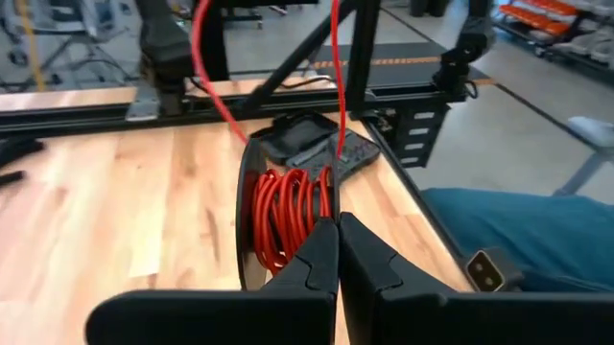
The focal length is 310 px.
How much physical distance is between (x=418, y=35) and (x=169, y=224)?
3.890 meters

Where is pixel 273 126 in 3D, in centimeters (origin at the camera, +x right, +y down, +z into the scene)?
(-6.8, -9.2, 58.9)

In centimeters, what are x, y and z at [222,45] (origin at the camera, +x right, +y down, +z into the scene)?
(-27.4, -40.7, 96.8)

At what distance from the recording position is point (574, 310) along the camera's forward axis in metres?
0.035

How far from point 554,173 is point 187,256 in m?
2.125

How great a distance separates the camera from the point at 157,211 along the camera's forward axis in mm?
442

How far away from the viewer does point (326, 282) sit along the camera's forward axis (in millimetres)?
61

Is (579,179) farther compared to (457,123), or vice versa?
(457,123)

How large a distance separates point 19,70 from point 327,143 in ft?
9.981

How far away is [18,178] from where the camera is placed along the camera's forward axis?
47.4cm

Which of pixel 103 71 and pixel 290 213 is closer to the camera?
pixel 290 213

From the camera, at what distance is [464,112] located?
2314 millimetres

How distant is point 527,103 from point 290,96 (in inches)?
93.61

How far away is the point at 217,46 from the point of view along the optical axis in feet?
3.164

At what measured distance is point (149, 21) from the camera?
1.615 feet

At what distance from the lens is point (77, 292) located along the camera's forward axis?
0.348 meters

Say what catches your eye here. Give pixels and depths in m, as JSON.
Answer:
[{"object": "spool", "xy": [286, 216], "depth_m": 0.116}]

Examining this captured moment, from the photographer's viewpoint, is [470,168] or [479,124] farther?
[479,124]
